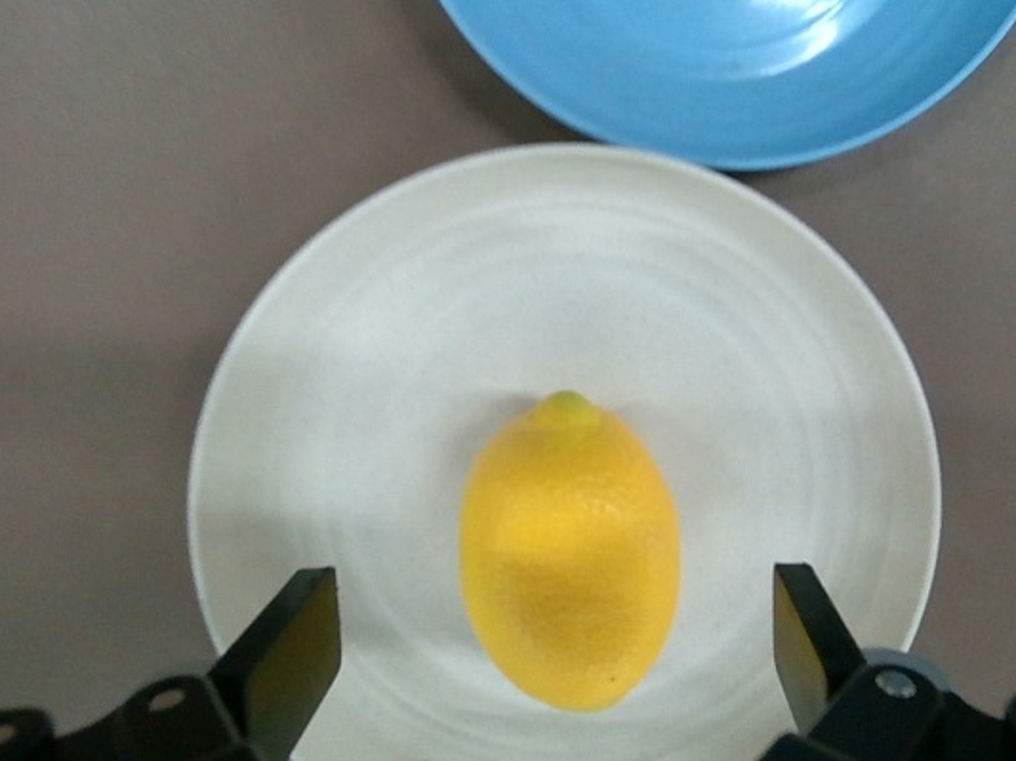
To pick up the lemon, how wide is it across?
Close to 5.9 cm.
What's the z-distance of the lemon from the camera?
It's about 18.7 cm away.
